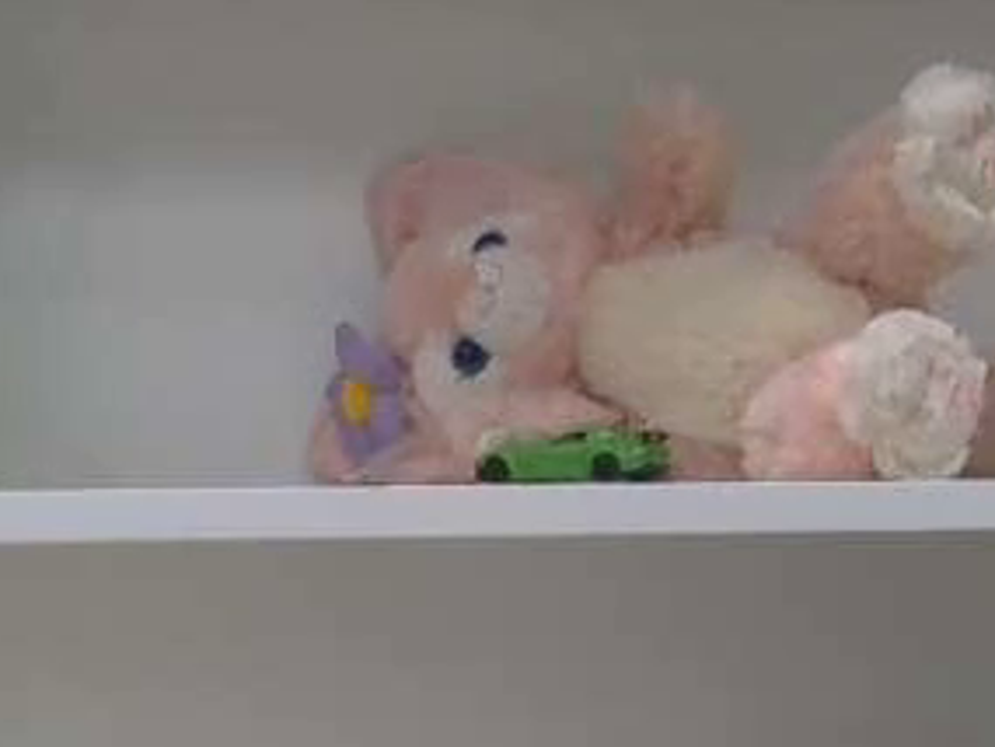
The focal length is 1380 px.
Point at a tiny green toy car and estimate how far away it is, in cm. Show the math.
Position in the image: (574, 452)
Edges: (482, 460), (667, 451)
Span in the image = √((667 − 482)² + (460 − 451)²) = 185 px
Real span ≈ 7.7 cm
Distance = focal length × real span / span in the image = 1380 × 7.7 / 185 = 57.4 cm
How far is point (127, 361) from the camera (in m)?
0.710
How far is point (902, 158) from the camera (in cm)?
54.1
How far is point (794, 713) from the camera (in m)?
0.744
